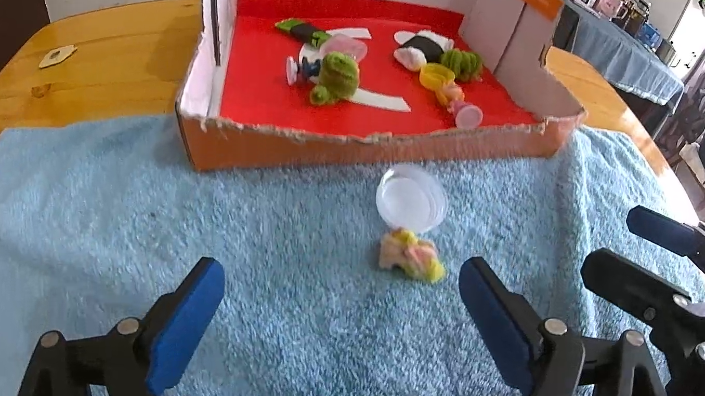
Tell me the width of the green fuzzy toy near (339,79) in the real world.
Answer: 1.1 inches
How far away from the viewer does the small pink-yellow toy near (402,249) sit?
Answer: 5.8 inches
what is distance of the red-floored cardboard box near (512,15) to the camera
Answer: 10.1 inches
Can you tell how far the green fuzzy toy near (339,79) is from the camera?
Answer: 8.0 inches
